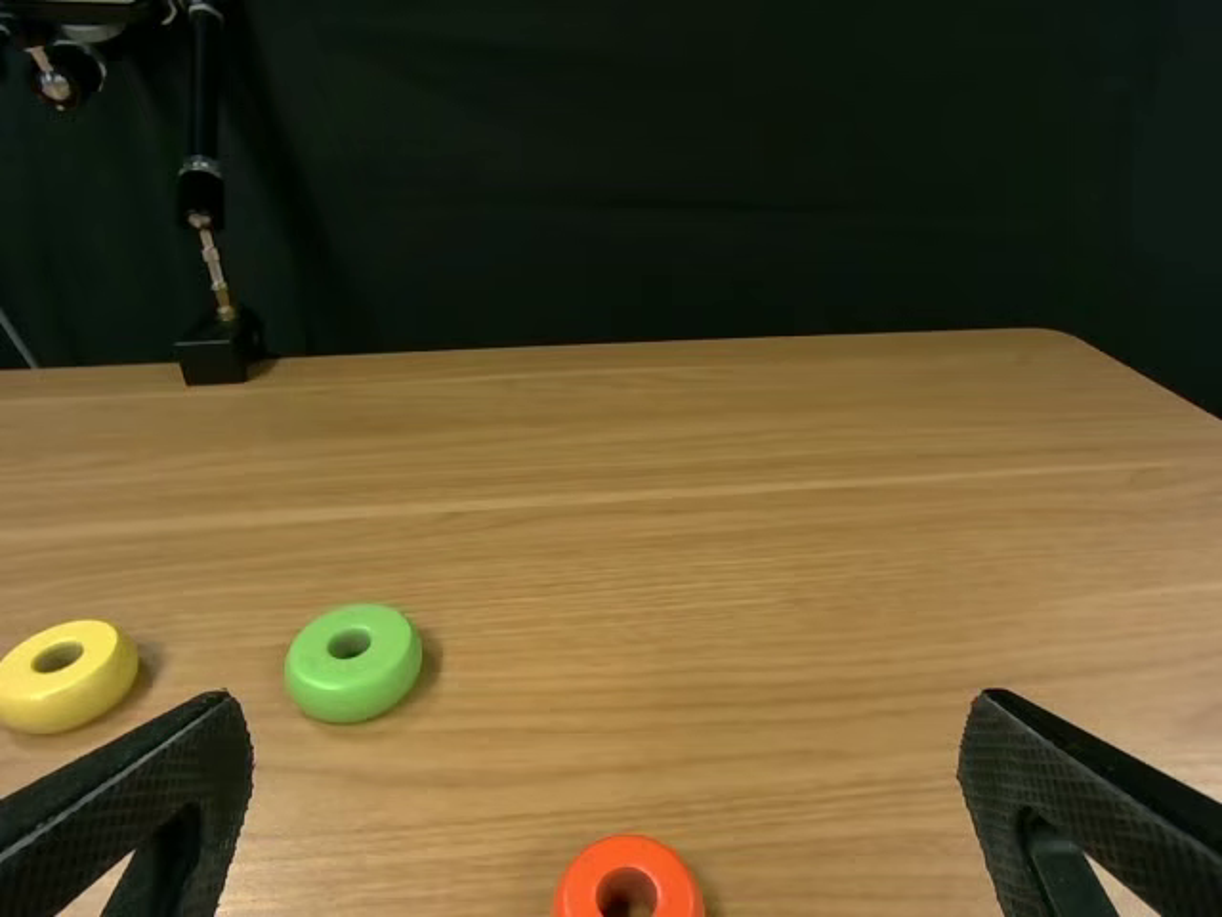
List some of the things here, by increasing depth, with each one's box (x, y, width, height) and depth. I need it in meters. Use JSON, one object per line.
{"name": "red ring", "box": [552, 835, 153, 82], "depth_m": 0.217}
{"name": "yellow ring", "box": [0, 621, 139, 113], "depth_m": 0.282}
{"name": "green ring", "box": [284, 604, 140, 120], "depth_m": 0.286}

